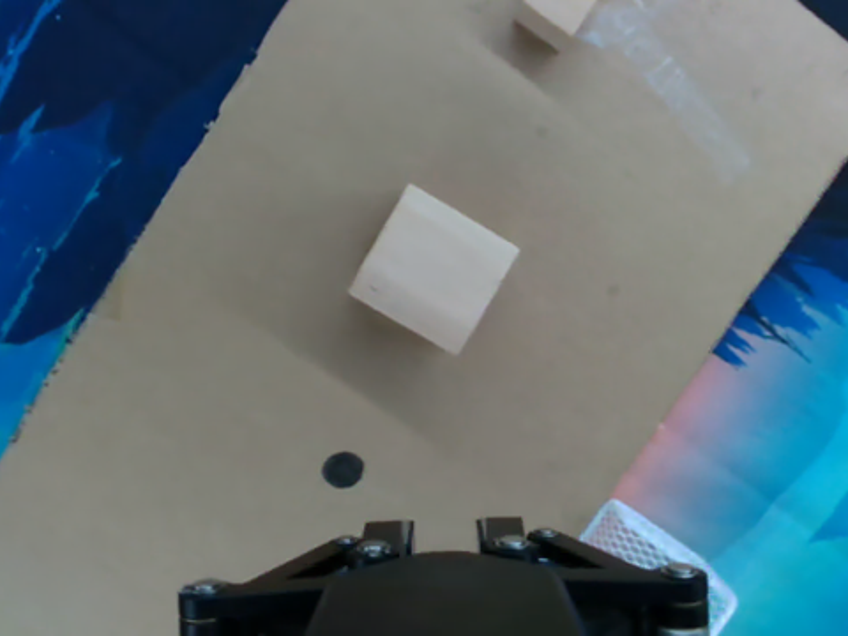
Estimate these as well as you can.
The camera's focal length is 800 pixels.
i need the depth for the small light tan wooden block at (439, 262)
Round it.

15 inches.

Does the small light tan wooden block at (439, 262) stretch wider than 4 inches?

No.

